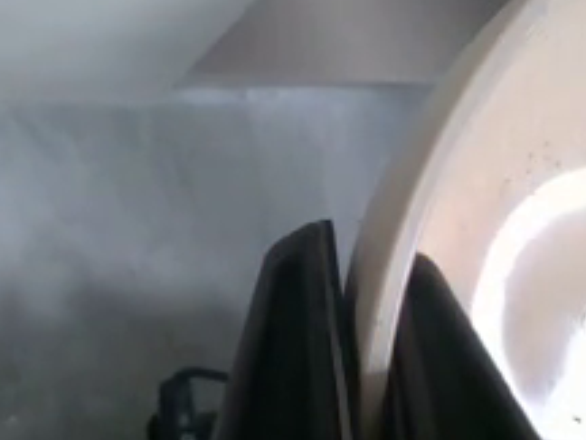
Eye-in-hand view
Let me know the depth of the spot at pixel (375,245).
10.3 cm
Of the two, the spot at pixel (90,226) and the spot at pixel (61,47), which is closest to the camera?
The spot at pixel (61,47)
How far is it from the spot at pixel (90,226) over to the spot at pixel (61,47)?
26.0 cm
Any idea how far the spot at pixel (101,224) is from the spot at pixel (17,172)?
8.0 cm
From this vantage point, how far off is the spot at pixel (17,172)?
70.5 cm
